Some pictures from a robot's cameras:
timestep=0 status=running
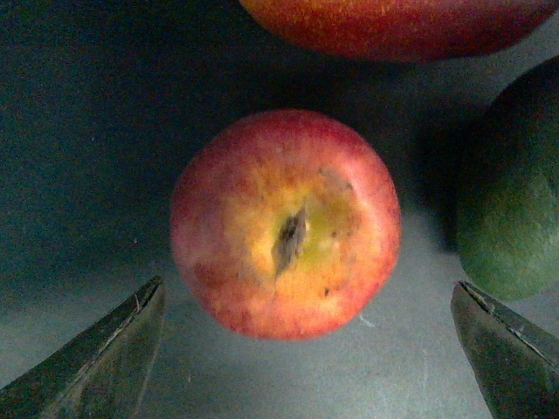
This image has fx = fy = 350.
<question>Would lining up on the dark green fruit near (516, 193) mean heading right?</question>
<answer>yes</answer>
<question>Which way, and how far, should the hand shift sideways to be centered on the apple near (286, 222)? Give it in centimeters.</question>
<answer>left: 0.6 cm</answer>
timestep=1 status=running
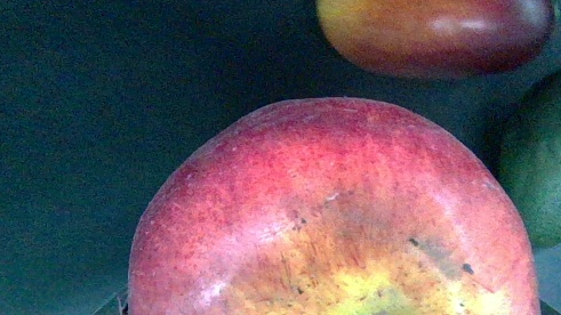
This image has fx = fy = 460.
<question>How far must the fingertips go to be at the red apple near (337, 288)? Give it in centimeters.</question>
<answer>3.7 cm</answer>
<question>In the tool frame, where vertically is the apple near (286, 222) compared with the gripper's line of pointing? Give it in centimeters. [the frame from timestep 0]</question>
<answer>up: 2.7 cm</answer>
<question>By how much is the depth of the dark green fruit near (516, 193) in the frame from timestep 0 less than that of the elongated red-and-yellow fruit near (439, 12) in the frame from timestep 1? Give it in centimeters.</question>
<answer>11.8 cm</answer>
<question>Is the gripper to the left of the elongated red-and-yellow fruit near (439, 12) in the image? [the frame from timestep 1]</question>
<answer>yes</answer>
